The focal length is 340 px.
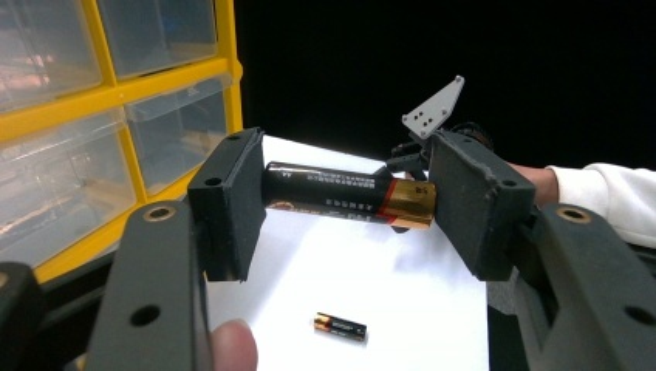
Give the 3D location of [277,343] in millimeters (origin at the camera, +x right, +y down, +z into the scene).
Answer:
(-44, 143, 299)

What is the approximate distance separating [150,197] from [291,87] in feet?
3.653

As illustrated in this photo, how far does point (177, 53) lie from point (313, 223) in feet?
0.876

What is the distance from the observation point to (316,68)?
4.105 ft

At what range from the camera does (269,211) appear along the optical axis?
47.4 centimetres

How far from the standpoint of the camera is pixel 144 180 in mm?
267

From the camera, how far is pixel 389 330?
0.320 metres

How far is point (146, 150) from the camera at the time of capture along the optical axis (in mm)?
261

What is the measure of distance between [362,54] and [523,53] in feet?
1.661

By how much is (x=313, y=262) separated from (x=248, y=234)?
306mm

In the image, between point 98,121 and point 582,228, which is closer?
point 582,228

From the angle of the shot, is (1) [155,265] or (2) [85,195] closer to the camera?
(1) [155,265]

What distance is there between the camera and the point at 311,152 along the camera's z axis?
2.163 feet

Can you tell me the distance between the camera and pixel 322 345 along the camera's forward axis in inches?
11.85

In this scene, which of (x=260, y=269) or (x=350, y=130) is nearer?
(x=260, y=269)

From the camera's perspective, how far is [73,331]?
6.5 cm

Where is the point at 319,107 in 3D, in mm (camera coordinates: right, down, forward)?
(-27, -302, 1310)
